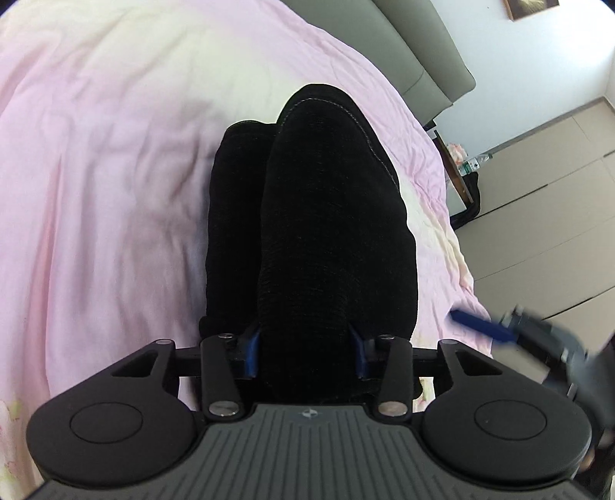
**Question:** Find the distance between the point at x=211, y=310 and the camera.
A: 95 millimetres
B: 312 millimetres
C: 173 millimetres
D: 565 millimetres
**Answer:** C

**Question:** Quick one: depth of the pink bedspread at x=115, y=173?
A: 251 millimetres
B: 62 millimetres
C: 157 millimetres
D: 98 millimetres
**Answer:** C

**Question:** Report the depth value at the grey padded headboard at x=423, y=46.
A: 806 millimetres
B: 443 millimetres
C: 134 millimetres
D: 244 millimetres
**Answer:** A

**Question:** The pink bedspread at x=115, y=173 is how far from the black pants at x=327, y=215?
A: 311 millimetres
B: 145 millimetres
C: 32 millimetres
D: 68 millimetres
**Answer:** B

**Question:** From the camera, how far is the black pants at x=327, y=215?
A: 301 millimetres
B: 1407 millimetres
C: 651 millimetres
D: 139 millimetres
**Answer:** D

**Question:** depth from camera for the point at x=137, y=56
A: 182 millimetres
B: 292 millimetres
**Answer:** A

